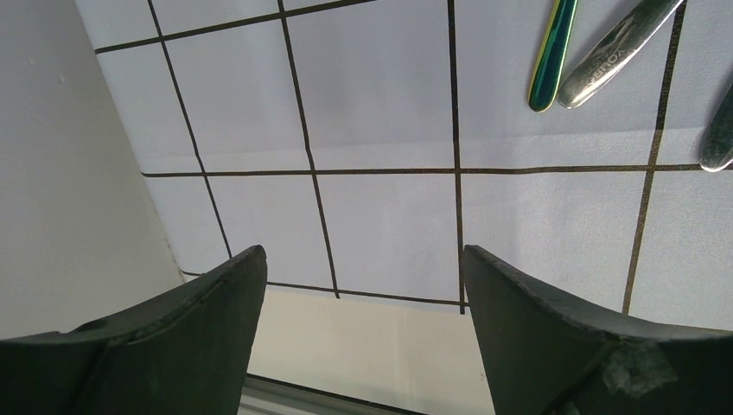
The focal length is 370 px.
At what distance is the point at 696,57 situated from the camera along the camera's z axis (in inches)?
5.42

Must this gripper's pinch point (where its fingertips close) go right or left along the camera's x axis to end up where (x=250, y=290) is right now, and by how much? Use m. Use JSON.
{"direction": "left", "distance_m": 0.039}

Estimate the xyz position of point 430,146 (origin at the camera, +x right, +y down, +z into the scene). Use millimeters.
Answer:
(31, -31, 186)

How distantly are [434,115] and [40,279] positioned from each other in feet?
0.95

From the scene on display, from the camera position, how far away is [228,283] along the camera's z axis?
0.354 feet

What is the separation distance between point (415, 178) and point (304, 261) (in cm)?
9.9

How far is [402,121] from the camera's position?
0.19 meters

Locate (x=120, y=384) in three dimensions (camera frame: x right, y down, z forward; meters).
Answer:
(-0.041, 0.029, 0.062)

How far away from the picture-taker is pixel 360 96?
188 millimetres

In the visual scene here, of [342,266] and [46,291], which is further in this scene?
[46,291]

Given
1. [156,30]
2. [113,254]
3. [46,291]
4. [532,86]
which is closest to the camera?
[532,86]

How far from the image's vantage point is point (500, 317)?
0.11 meters

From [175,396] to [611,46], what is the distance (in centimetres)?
18.3

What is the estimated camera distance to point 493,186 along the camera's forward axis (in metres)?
0.18

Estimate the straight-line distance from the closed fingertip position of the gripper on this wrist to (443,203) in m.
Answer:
0.07

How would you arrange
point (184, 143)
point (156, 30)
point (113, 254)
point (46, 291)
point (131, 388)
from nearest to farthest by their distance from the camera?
point (131, 388), point (156, 30), point (184, 143), point (46, 291), point (113, 254)

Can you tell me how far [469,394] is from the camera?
0.25 m

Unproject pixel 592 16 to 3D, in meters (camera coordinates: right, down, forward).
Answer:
(0.087, -0.074, 0.143)

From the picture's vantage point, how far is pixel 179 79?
0.725ft

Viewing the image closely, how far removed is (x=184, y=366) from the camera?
3.24 inches

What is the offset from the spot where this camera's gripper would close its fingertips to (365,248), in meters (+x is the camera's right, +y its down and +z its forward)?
(0.000, 0.006, 0.078)

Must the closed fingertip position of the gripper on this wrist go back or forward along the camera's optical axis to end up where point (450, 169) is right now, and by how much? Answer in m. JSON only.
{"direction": "forward", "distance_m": 0.038}

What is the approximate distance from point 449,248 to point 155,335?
6.35 inches

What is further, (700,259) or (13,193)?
(13,193)

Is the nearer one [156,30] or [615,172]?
[615,172]

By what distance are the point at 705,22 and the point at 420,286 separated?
0.564ft

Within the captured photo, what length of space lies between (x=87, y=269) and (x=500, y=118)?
31.4 centimetres
